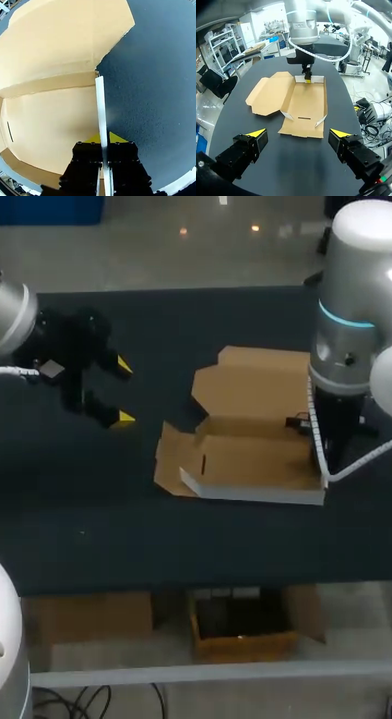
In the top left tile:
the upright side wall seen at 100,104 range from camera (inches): 3
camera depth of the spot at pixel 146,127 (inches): 4
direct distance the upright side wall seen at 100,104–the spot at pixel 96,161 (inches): 2
